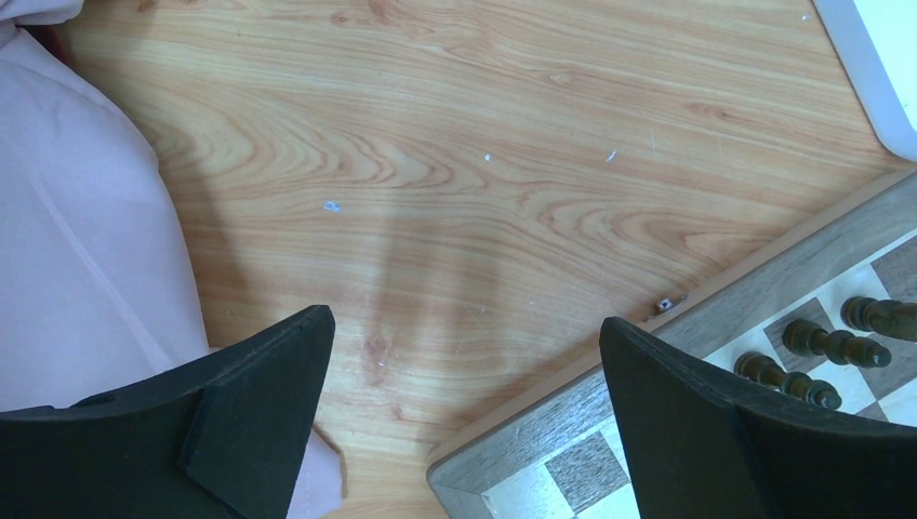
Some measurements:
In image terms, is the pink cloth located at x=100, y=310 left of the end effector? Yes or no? Yes
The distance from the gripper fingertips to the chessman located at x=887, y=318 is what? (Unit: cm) About 18.9cm
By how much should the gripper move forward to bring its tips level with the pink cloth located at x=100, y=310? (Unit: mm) About 21mm
